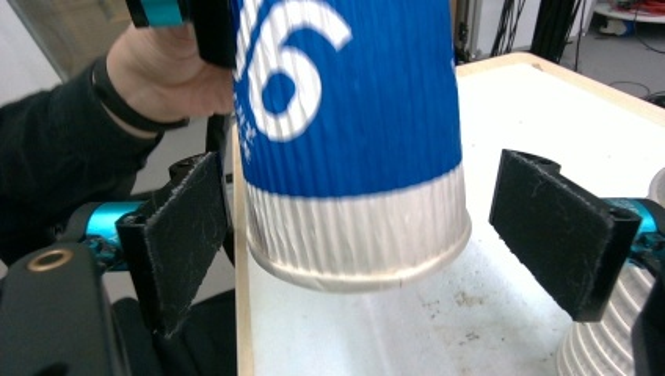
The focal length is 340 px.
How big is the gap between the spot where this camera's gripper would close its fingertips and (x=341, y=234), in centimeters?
2.8

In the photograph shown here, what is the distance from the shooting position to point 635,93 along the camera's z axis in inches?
69.73

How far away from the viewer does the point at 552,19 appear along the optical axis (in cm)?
123.7

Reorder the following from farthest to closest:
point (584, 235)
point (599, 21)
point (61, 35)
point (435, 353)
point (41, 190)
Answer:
point (599, 21) > point (61, 35) > point (41, 190) > point (435, 353) > point (584, 235)

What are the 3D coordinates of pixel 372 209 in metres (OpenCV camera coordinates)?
(0.010, 0.005, 0.084)

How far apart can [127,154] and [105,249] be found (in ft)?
0.719

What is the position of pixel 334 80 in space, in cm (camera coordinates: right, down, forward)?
(0.1, -2.4, 7.6)

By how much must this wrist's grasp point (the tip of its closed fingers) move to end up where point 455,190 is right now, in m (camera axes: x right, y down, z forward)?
(0.025, -0.006, -0.018)

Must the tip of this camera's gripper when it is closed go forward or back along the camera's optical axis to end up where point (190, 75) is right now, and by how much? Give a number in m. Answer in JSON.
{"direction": "forward", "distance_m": 0.088}

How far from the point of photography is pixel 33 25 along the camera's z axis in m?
1.914

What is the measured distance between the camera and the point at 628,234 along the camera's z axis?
0.223ft

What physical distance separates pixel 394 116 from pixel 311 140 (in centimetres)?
2.0

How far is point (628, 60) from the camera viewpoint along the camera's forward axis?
6.766ft

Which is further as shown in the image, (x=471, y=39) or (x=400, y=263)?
(x=471, y=39)

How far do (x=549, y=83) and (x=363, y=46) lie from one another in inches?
22.94

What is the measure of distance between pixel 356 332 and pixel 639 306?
0.176m

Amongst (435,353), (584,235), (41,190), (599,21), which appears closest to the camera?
(584,235)

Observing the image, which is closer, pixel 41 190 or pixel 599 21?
pixel 41 190

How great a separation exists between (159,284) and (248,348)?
23.0 cm

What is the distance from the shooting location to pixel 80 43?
6.712 feet

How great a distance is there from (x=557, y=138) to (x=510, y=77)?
19.3 centimetres

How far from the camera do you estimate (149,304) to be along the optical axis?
0.071 meters

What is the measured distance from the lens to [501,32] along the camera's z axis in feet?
4.056

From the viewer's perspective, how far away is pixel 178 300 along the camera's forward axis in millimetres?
75

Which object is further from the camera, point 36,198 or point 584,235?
point 36,198

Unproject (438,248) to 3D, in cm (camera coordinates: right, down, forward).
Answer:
(2.9, 1.6, 9.2)

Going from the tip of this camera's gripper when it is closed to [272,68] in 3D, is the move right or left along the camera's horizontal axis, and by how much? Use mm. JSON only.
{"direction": "left", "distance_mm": 22}
